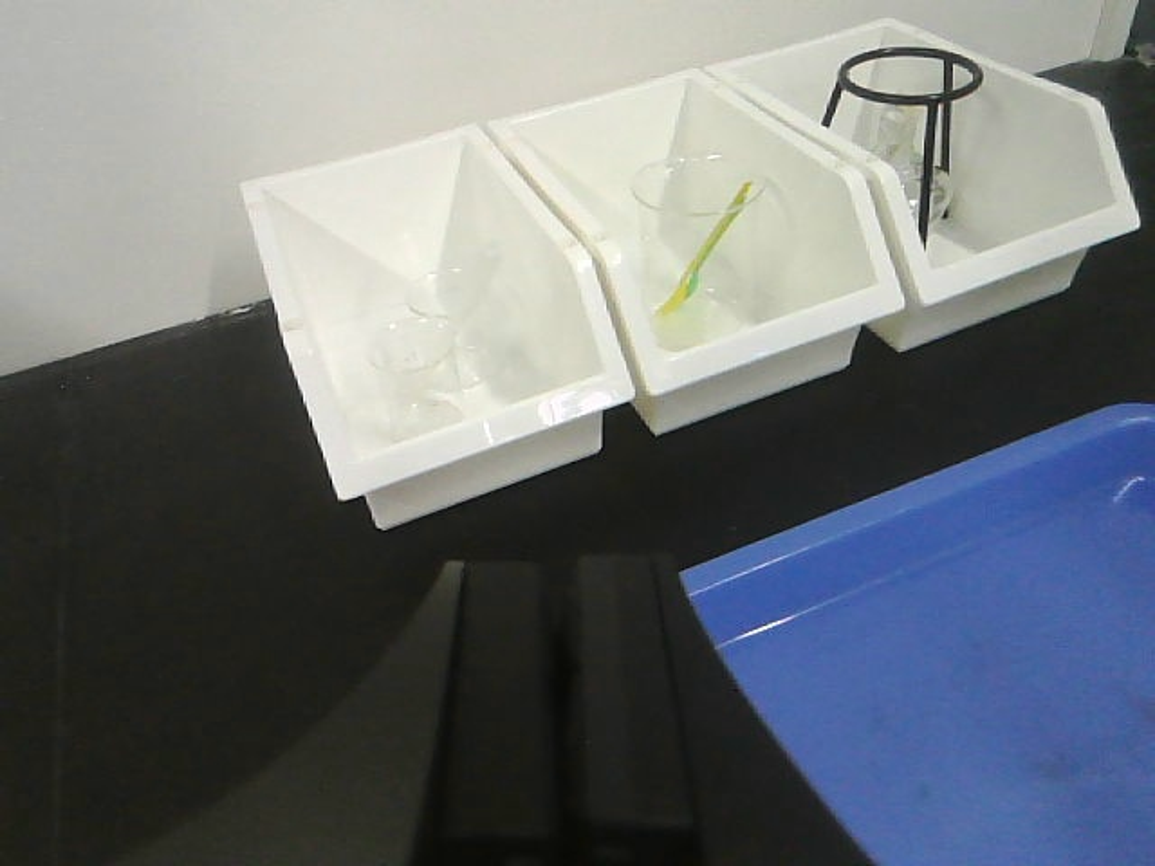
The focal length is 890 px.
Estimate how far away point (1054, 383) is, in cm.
50.4
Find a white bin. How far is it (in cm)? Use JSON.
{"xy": [351, 230], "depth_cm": 58.8}
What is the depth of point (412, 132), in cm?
63.4
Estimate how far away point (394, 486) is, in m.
0.45
